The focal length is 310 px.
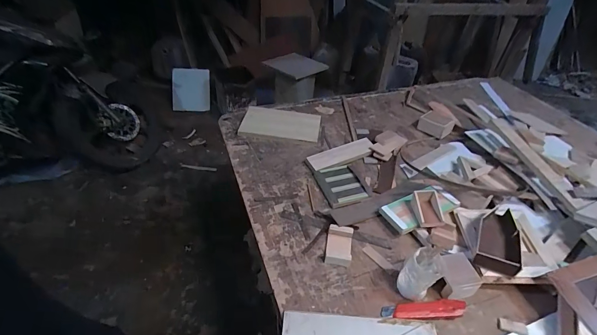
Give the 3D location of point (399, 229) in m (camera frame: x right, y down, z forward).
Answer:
(0.221, 0.135, 0.679)

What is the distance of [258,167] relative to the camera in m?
0.817

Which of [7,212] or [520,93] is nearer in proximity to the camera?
[520,93]

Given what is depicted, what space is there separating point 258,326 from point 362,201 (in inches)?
32.90

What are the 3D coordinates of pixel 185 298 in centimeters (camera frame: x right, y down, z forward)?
(-47.1, 54.6, 129.8)

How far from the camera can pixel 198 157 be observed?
6.467 ft

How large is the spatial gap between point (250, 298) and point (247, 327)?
0.120 m

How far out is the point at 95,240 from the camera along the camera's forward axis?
146.5 centimetres

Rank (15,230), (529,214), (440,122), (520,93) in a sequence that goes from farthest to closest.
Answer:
(15,230) → (520,93) → (440,122) → (529,214)

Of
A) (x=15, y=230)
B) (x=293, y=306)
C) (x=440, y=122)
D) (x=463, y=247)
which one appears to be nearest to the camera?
(x=293, y=306)

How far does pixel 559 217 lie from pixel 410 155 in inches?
14.06

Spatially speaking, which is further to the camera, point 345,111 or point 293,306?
point 345,111

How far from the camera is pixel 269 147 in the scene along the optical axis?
0.887m

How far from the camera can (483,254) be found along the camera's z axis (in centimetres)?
59.0

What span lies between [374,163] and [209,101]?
1.710 metres

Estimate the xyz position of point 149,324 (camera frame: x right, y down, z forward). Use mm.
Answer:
(-578, 610, 1209)

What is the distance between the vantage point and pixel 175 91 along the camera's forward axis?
217.9 centimetres

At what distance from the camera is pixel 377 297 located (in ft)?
1.899

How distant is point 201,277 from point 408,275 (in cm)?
107.2

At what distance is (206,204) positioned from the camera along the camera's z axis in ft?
5.307

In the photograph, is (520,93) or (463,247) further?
(520,93)

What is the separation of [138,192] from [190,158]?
0.403m

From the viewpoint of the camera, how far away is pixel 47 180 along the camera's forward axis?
5.232 ft
